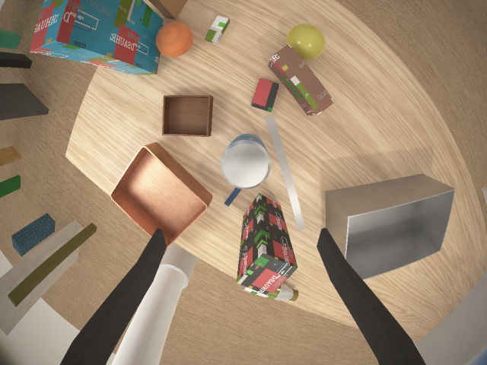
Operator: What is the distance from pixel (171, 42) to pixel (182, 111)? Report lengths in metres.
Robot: 0.130
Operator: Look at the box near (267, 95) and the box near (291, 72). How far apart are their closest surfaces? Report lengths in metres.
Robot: 0.006
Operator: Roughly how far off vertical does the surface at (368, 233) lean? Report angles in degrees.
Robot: 90
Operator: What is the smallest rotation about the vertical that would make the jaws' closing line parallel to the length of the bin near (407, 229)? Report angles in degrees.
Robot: 10
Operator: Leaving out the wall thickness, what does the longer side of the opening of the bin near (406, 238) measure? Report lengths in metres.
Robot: 0.266
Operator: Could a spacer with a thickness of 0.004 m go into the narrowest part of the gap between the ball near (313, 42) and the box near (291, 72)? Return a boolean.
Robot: true
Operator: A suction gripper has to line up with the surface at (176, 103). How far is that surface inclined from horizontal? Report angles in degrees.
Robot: 0
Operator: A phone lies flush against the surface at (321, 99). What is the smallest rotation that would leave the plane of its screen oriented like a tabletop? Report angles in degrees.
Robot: 0
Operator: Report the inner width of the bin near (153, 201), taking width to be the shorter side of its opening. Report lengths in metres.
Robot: 0.140
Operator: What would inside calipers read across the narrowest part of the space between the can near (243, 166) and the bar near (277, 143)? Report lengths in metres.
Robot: 0.016
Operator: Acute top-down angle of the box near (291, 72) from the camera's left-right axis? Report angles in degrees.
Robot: 51
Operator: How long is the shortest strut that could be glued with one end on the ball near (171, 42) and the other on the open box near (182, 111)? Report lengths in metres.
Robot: 0.071
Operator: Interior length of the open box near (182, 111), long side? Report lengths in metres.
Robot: 0.081
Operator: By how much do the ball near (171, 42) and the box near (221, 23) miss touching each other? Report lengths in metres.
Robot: 0.019
